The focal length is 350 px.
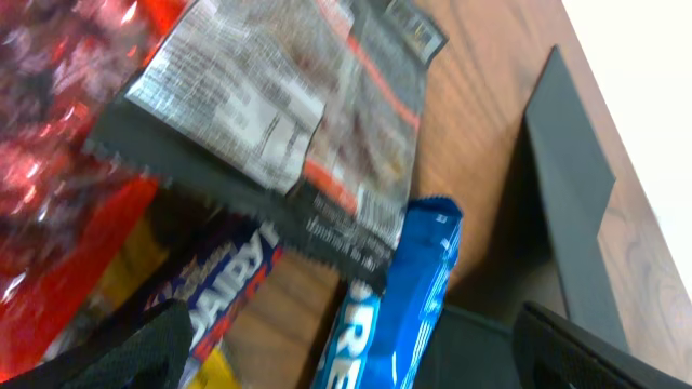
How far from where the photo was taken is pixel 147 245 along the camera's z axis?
0.114 m

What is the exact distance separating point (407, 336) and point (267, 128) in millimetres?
105

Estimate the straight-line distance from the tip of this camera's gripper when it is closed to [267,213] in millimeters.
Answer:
37

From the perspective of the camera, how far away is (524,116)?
0.278 meters

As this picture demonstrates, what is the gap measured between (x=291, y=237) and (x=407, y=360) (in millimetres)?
82

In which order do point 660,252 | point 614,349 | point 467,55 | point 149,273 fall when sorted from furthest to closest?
1. point 660,252
2. point 467,55
3. point 149,273
4. point 614,349

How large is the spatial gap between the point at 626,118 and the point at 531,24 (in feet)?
0.765

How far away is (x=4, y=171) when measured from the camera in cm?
6.9

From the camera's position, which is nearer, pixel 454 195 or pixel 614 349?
pixel 614 349

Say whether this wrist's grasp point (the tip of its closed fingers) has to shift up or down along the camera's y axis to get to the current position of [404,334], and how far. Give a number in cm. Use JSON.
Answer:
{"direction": "down", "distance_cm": 2.6}

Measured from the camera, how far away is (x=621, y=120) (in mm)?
420

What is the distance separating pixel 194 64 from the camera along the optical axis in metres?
0.087

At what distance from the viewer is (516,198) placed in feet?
0.924

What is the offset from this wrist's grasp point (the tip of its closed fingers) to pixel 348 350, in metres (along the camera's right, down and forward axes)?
(0.001, 0.035, 0.059)

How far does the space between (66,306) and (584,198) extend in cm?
41.0

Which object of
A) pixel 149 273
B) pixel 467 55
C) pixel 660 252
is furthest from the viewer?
pixel 660 252

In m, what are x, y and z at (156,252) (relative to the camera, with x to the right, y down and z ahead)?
(-0.064, 0.019, 0.116)

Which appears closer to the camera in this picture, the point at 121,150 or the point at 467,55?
the point at 121,150

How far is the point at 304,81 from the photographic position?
0.116 m

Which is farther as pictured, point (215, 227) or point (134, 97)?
point (215, 227)

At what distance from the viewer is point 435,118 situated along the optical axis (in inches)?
8.58

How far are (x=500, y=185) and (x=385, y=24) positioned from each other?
0.152 meters

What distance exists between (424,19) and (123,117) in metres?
0.181

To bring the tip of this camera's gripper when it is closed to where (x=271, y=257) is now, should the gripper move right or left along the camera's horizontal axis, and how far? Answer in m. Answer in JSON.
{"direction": "left", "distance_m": 0.027}

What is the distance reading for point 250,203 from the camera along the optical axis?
9.8cm

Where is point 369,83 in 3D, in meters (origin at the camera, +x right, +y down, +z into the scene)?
(0.009, -0.048, 0.150)

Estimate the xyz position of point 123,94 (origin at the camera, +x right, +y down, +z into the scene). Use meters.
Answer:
(-0.051, -0.023, 0.079)
